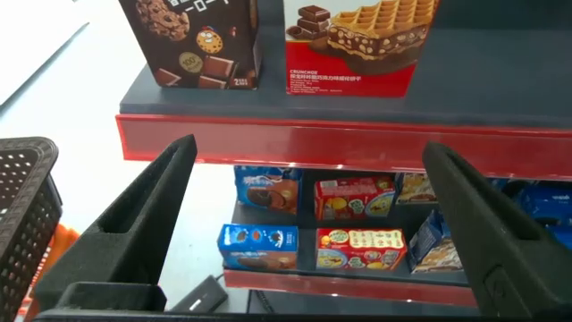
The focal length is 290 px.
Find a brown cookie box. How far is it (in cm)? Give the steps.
Pixel: (195, 35)
Edges: (139, 44), (258, 44)
Apparent span = 258 - 139 = 119 px
Actual span ≈ 9.5 cm
Distance from the camera = focal length * actual span / apparent span = 290 * 9.5 / 119 = 23.2 cm
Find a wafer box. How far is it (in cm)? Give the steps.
Pixel: (356, 39)
Edges: (286, 48), (420, 48)
Apparent span = 420 - 286 = 134 px
Actual span ≈ 9.6 cm
Distance from the camera = focal length * actual span / apparent span = 290 * 9.6 / 134 = 20.8 cm
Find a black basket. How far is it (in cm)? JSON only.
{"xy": [30, 201], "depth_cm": 26.7}
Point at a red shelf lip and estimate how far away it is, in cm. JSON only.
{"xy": [511, 152], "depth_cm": 22.7}
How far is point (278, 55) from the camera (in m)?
0.29
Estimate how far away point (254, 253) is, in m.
0.52
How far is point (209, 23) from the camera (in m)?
0.21
